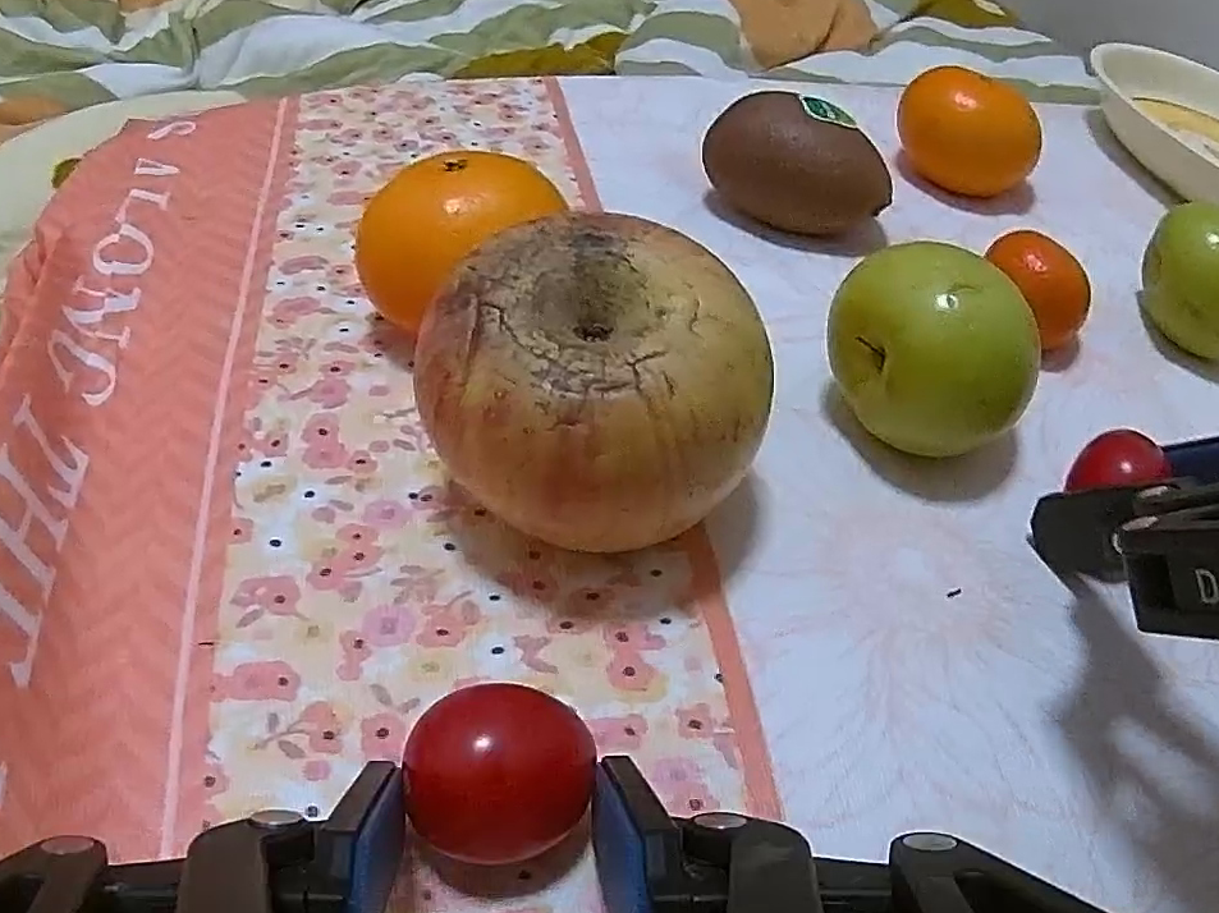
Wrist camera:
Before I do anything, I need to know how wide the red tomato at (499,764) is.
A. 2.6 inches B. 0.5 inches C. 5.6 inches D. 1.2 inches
D
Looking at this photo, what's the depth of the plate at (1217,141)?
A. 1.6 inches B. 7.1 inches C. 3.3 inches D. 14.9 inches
D
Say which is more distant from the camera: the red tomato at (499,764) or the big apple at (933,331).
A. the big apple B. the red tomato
A
